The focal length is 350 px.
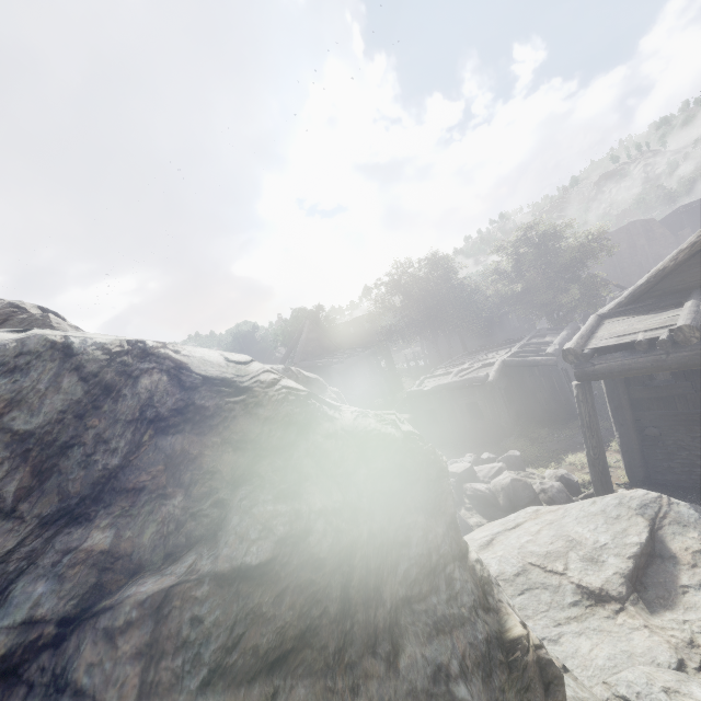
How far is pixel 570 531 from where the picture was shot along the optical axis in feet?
20.9

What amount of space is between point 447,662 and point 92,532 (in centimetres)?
131

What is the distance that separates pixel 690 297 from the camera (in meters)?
8.22

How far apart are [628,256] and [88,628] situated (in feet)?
246

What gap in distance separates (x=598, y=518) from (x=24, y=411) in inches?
327

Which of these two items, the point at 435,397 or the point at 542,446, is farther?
the point at 435,397

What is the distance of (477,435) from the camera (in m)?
16.7

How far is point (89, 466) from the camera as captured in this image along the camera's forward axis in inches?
39.4

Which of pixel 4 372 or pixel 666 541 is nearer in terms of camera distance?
pixel 4 372

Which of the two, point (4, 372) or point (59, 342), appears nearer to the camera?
point (4, 372)

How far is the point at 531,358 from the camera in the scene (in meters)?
16.8

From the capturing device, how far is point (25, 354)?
1.04m

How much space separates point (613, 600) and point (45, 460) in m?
6.98

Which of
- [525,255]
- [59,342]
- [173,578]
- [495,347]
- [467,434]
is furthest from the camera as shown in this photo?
[525,255]

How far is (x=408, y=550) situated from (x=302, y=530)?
0.77 m

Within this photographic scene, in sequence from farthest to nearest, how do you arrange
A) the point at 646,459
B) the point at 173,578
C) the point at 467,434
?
the point at 467,434
the point at 646,459
the point at 173,578

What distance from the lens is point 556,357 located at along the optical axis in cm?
1627

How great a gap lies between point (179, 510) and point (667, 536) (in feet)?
26.3

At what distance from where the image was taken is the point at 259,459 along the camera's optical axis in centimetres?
119

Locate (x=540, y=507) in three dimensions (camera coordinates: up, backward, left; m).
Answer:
(-3.52, -7.86, -4.26)

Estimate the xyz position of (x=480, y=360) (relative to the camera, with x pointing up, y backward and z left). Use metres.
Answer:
(-0.59, -20.02, -7.41)

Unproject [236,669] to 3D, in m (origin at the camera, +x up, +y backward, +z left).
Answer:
(-0.76, -0.83, 0.27)

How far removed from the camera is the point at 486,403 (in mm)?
16109
